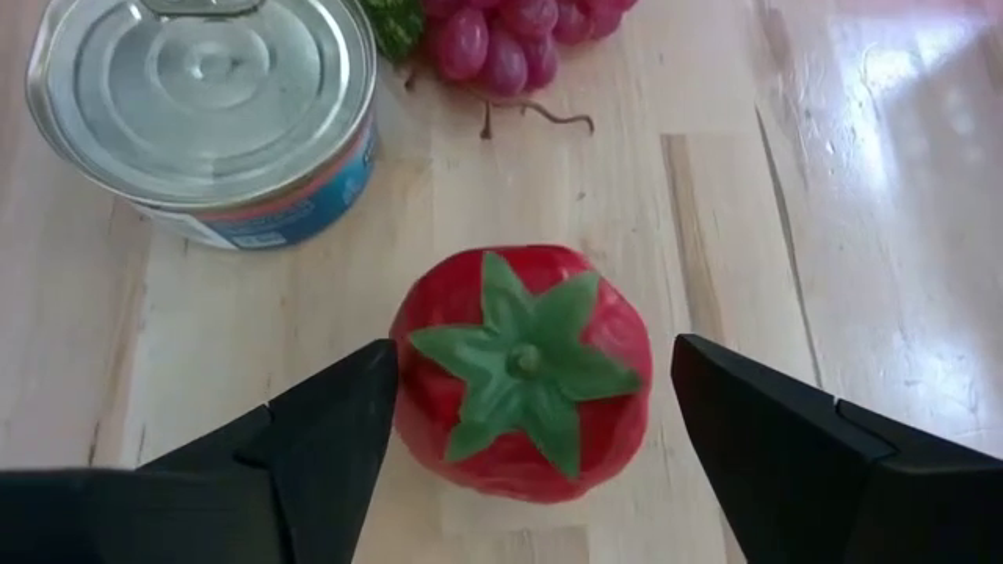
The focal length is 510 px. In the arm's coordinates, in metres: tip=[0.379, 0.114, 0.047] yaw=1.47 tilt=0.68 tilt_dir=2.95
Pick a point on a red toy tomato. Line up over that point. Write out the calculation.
Red toy tomato: at (525, 376)
Going straight down, the gripper lands at: (548, 364)
Gap right in the image ≈ -0.006 m
Gap up in the image ≈ -0.003 m
Image right, in the arm's axes = (cos(yaw), sin(yaw)) = (cos(1.47), sin(1.47)) = (0.101, 0.995)
Image up, in the arm's axes = (-sin(yaw), cos(yaw)) = (-0.995, 0.101)
Move = gap right × image right + gap up × image up = -0.006 × (0.101, 0.995) + (-0.003) × (-0.995, 0.101) = (0.002, -0.006) m
New position = tip + move = (0.379, 0.114) + (0.002, -0.006) = (0.381, 0.108) m
Distance to move = √(0.002² + (-0.006)²) = 0.006 m
Lined up to begin with (within 0.02 m)? 0.006 < 0.02, so yes
